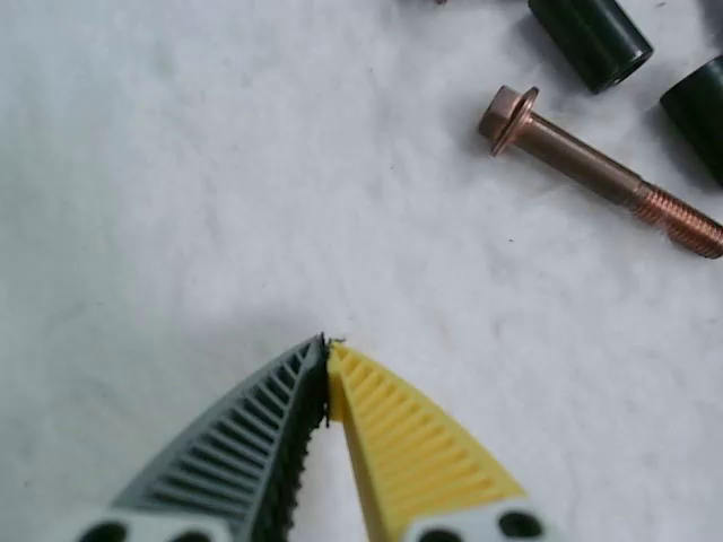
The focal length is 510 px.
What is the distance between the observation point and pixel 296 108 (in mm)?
150

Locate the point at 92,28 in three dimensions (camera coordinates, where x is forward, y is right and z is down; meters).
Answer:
(0.156, -0.083, -0.074)

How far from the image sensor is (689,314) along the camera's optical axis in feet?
0.45

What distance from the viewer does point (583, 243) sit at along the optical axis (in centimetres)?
14.2

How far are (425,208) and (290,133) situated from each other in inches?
1.77

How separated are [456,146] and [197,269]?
0.268 ft

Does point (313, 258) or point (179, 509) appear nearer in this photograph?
point (179, 509)

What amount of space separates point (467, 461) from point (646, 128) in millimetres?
111

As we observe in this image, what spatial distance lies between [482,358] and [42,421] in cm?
12.0

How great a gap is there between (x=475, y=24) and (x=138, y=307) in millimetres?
127

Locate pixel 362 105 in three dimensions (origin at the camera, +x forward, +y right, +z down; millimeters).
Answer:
(149, -1, -48)

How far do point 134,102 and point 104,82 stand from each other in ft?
0.04

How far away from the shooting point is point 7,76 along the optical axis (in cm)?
15.5

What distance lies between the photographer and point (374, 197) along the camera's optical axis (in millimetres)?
145

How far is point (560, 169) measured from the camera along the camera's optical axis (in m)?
0.14

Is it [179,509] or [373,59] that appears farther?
[373,59]

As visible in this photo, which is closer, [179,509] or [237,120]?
[179,509]

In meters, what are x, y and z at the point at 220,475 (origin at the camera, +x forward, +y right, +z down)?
(0.084, -0.024, 0.034)

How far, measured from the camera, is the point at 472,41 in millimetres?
151

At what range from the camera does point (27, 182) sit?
0.15m

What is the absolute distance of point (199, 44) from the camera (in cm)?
15.4
